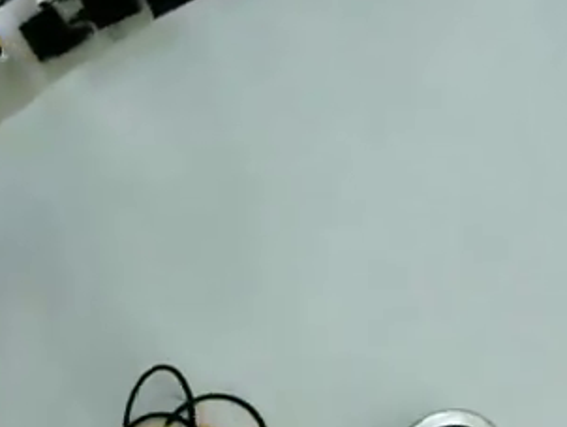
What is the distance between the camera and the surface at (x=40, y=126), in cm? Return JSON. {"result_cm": 33.8}
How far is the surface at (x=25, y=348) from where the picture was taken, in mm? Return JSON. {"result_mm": 168}
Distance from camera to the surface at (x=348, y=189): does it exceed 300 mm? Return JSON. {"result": false}
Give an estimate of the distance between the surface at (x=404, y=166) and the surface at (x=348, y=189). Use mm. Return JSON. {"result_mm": 34}
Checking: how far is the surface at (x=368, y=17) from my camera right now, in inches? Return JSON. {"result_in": 13.1}
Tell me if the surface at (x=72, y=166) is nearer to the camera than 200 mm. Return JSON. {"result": false}
